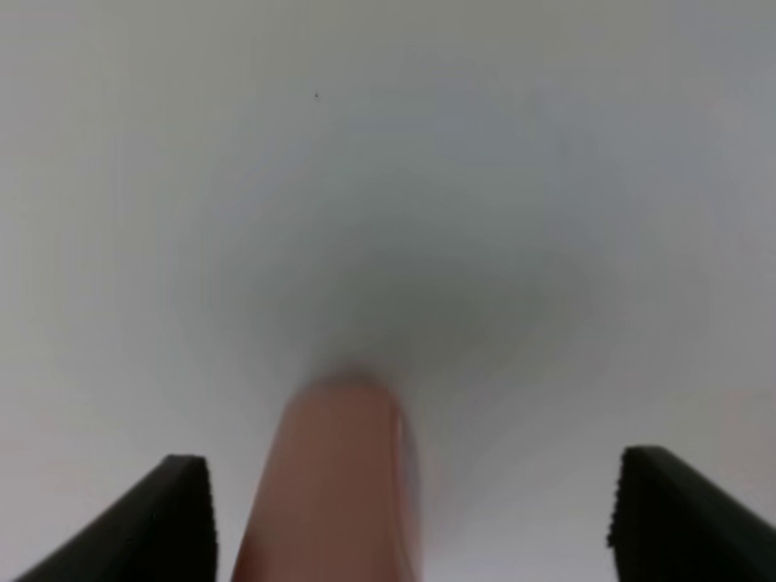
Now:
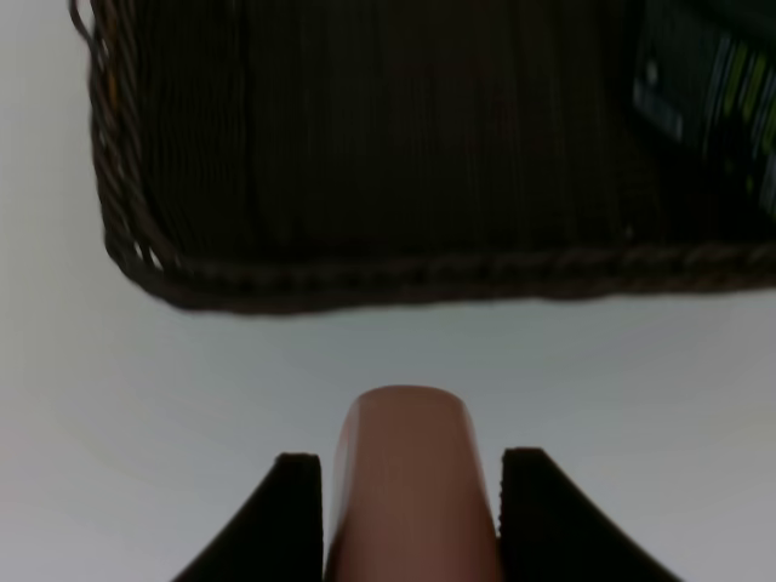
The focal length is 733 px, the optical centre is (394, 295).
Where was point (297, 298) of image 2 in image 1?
out of view
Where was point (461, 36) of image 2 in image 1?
out of view
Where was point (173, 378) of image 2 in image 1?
out of view
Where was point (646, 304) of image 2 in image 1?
out of view
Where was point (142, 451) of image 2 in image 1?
out of view
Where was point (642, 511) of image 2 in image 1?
out of view
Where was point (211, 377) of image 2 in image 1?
out of view
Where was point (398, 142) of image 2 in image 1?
out of view
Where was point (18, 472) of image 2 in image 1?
out of view
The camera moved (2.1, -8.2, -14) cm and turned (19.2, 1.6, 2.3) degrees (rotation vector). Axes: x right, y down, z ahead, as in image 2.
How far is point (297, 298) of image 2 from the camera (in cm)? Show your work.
In image 1: out of view, so can't triangulate
Depth ≈ 21.1 cm
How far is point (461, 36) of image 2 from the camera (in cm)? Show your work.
In image 1: out of view, so can't triangulate
Depth ≈ 32.1 cm
